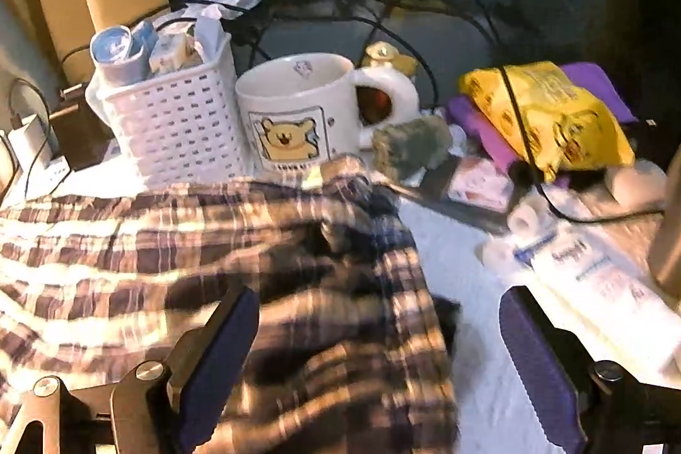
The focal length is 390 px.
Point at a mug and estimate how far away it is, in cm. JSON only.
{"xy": [296, 104], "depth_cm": 26.4}
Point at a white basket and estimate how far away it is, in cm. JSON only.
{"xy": [174, 124], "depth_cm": 24.5}
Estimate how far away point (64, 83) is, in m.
0.27
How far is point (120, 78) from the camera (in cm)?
21.1
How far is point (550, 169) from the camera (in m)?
0.25
